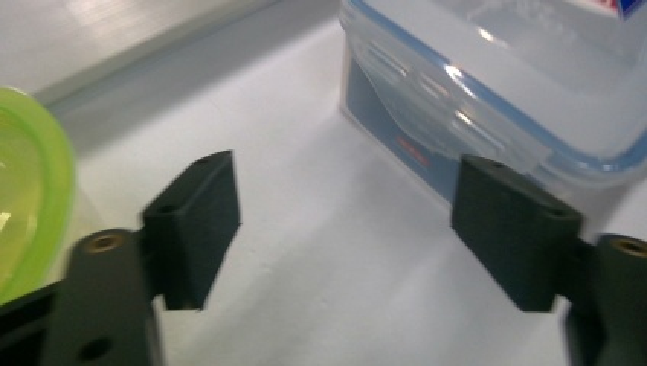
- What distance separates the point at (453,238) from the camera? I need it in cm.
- 15.2 centimeters.
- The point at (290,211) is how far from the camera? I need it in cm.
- Estimated at 15.5 centimeters.
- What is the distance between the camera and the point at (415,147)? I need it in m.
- Roughly 0.161 meters from the viewpoint.
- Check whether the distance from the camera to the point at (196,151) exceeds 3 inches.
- yes
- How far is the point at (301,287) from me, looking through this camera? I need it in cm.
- About 13.7 centimeters.
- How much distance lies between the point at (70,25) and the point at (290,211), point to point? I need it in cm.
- My estimate is 17.5 centimeters.
